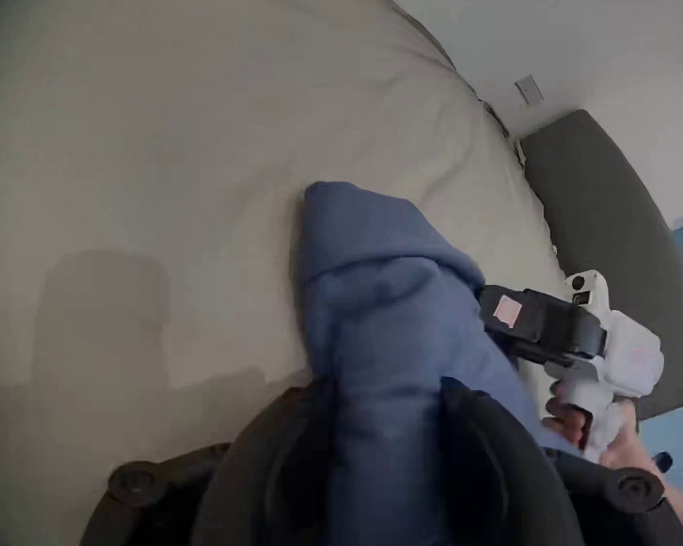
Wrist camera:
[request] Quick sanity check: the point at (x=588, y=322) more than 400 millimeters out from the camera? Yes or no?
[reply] No
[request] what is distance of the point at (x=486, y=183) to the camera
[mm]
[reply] The distance between the camera and the point at (x=486, y=183) comes out to 376 millimeters.
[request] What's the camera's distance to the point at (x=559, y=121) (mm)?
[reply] Seen from the camera, the point at (x=559, y=121) lies at a depth of 1031 millimeters.
